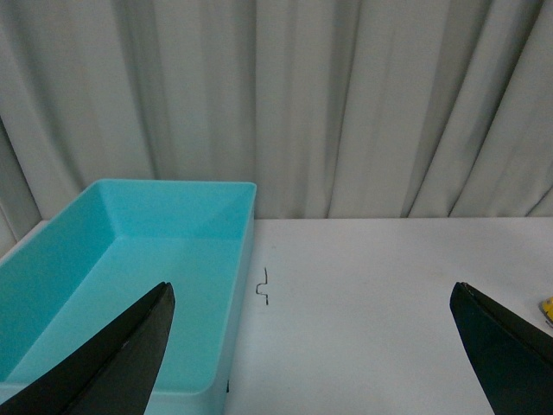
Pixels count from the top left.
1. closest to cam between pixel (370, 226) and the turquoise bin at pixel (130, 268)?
the turquoise bin at pixel (130, 268)
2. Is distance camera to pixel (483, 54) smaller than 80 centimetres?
yes
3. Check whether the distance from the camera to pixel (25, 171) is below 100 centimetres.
yes
